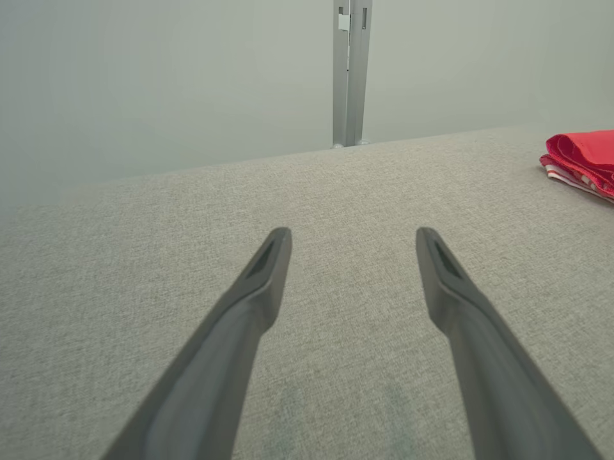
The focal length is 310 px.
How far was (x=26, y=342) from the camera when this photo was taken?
17.7cm

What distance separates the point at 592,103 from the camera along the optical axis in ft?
2.638

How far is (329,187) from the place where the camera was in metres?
0.291

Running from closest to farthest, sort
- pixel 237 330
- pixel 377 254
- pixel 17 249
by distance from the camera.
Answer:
pixel 237 330 → pixel 377 254 → pixel 17 249

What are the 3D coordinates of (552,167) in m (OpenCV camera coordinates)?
(0.253, -0.065, 0.290)

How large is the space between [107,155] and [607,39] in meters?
1.213

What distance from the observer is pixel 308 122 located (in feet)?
2.144

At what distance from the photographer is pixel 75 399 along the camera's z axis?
15.2 centimetres

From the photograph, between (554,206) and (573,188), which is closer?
(554,206)

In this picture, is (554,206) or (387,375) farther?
(554,206)

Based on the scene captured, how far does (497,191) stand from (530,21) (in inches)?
26.21

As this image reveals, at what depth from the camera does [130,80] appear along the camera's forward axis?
0.525 meters

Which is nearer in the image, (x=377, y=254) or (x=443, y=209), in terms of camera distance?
(x=377, y=254)

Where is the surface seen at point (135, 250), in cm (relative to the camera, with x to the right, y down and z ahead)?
(-11.9, 1.4, 23.1)

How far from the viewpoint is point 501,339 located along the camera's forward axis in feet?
0.208

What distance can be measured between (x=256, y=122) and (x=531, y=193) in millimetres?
503

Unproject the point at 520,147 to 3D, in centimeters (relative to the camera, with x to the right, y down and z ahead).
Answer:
(27.3, -10.6, 36.4)

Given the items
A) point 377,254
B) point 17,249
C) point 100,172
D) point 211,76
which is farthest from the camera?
point 100,172

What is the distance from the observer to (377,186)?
0.943 feet

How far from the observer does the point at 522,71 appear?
706mm

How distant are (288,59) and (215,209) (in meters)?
0.428

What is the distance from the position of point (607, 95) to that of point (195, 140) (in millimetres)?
1152

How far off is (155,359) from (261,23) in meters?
0.552
